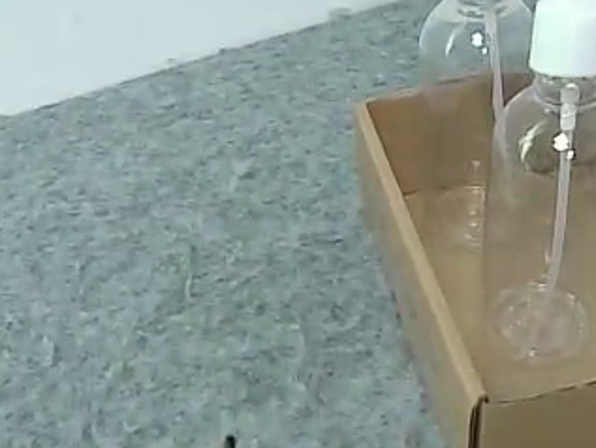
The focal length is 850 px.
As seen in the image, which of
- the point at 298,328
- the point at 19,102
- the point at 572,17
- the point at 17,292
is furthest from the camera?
the point at 19,102

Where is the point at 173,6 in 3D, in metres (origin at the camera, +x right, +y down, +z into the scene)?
(-0.066, -0.114, 0.470)

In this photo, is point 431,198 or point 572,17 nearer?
point 572,17

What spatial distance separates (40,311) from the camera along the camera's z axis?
1.138 feet

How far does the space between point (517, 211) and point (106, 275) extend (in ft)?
0.593

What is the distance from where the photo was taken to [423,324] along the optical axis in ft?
0.878

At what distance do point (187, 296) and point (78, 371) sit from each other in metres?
0.052

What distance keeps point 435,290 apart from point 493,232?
0.036 meters

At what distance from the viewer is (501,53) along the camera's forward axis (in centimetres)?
29.3

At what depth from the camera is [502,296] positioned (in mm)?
288

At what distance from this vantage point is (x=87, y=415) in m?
0.301

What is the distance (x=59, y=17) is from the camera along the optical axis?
0.452 meters

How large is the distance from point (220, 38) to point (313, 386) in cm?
25.4

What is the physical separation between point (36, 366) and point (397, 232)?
14.8cm

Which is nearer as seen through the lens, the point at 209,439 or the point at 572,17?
the point at 572,17

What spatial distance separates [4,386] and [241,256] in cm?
10.5

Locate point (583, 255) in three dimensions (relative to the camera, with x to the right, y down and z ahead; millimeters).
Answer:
(89, 10, 262)

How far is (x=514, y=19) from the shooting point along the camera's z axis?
0.287 meters

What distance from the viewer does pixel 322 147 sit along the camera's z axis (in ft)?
1.339

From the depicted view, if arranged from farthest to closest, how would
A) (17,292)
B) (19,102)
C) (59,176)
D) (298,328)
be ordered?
1. (19,102)
2. (59,176)
3. (17,292)
4. (298,328)

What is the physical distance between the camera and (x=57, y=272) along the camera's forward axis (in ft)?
1.197

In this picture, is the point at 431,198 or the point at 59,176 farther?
the point at 59,176

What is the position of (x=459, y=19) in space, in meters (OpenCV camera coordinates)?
(0.053, -0.067, 0.287)
